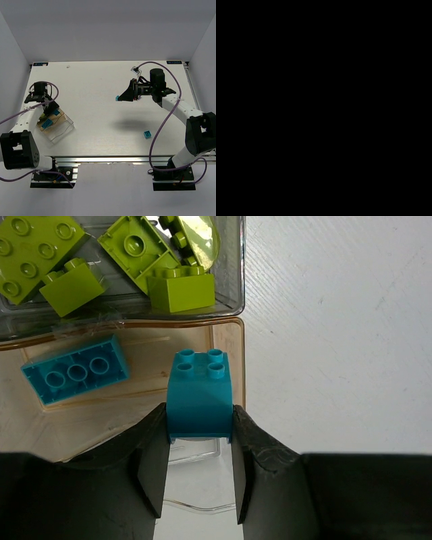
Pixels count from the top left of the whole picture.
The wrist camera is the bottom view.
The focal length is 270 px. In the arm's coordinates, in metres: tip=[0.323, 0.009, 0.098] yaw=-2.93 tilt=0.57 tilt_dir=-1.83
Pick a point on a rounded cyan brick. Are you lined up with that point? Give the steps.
Rounded cyan brick: at (199, 394)
Where the gripper would land: (201, 410)
Gap right in the picture ≈ -0.005 m
Gap up in the picture ≈ 0.016 m
Picture right, in the arm's axes = (cos(yaw), sin(yaw)) = (cos(-2.93), sin(-2.93)) = (-0.978, -0.210)
Picture up, in the arm's axes = (-sin(yaw), cos(yaw)) = (0.210, -0.978)
Move = gap right × picture right + gap up × picture up = -0.005 × (-0.978, -0.210) + 0.016 × (0.210, -0.978) = (0.008, -0.015) m
New position = tip + move = (0.323, 0.009) + (0.008, -0.015) = (0.331, -0.006) m
Distance to move = √(0.008² + (-0.015)²) = 0.017 m
Lined up (within 0.02 m)? 0.017 < 0.02, so yes
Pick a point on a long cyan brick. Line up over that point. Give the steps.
Long cyan brick: at (75, 377)
Where the gripper would land: (201, 410)
Gap right in the picture ≈ -0.077 m
Gap up in the picture ≈ 0.003 m
Picture right, in the arm's axes = (cos(yaw), sin(yaw)) = (cos(-2.93), sin(-2.93)) = (-0.978, -0.210)
Picture up, in the arm's axes = (-sin(yaw), cos(yaw)) = (0.210, -0.978)
Move = gap right × picture right + gap up × picture up = -0.077 × (-0.978, -0.210) + 0.003 × (0.210, -0.978) = (0.076, 0.013) m
New position = tip + move = (0.323, 0.009) + (0.076, 0.013) = (0.399, 0.022) m
Distance to move = √(0.076² + 0.013²) = 0.077 m
Lined up already (within 0.02 m)? 0.077 ≥ 0.02, so no
